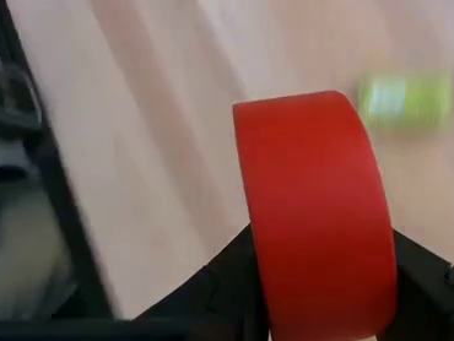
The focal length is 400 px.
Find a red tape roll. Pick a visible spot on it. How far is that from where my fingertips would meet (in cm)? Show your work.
Where the fingertips would meet: at (323, 239), depth: about 10.9 cm
Red tape roll: at (313, 184), depth: about 7.3 cm
Ahead = object depth - fingertip depth = 7.3 - 10.9 = -3.6 cm
Right of the fingertips: about -0.5 cm
Down from the fingertips: about -1.6 cm
Straight-line distance = sqrt(ahead^2 + right^2 + down^2) = sqrt((-3.6)^2 + (-0.5)^2 + (-1.6)^2) = 4.0 cm
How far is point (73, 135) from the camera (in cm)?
28.4
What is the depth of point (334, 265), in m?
0.072
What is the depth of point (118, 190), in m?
0.273
